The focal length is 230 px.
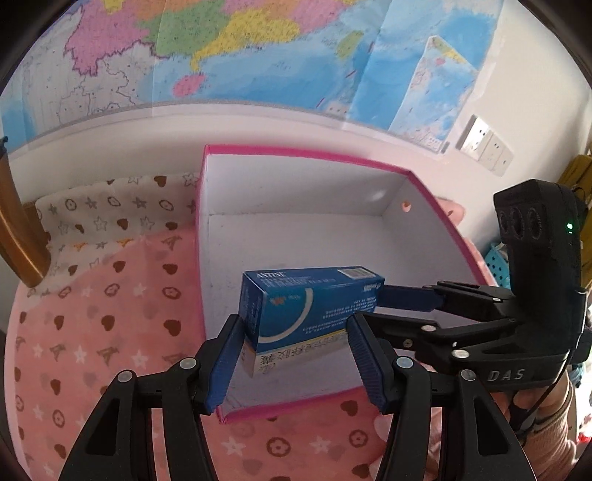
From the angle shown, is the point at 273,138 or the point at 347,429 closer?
the point at 347,429

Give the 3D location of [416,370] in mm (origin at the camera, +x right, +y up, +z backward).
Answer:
(41, -38, -64)

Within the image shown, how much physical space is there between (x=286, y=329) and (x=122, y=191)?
276mm

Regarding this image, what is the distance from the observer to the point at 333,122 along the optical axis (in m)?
0.259

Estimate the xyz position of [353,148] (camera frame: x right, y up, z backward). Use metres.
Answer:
(0.083, 0.163, -0.298)

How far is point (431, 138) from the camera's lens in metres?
0.299

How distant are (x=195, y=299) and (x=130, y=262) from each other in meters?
0.102

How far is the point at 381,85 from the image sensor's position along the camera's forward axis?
21.9cm

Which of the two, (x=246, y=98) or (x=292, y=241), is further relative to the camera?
(x=292, y=241)

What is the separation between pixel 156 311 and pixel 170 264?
0.061 meters

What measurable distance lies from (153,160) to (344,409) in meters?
0.362

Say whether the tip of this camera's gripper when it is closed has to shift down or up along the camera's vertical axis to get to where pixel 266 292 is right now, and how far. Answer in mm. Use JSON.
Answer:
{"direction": "up", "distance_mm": 20}

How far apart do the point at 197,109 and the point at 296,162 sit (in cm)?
13.7

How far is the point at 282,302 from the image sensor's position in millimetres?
108

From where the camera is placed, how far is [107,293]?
18.8cm

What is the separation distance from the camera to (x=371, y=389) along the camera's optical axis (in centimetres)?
7.0

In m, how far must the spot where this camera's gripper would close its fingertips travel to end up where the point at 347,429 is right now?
0.143

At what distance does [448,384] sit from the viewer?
0.059 m

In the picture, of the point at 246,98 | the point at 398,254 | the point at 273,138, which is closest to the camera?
the point at 246,98

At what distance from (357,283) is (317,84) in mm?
237

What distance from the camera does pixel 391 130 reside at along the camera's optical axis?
280 mm

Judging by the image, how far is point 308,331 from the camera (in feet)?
0.383

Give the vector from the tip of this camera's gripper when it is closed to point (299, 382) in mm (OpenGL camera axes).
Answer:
(3, -82, -64)

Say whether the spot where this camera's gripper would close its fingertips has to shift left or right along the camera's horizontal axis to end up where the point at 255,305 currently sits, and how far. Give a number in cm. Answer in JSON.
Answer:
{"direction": "left", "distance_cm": 1.9}

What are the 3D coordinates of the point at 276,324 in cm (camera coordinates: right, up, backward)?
(-1.0, -3.1, -10.8)

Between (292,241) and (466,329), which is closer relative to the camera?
(466,329)

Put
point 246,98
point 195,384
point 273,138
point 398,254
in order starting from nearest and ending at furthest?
point 195,384 < point 246,98 < point 273,138 < point 398,254
